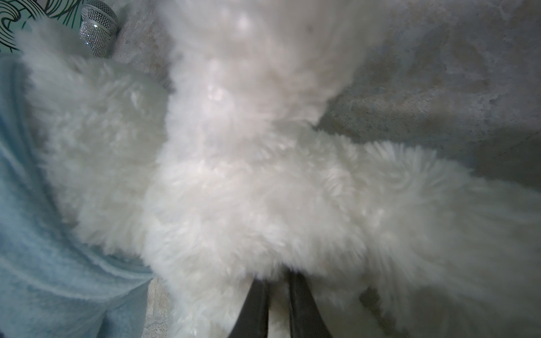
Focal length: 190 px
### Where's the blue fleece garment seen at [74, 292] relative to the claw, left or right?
left

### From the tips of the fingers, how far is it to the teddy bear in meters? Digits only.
0.058

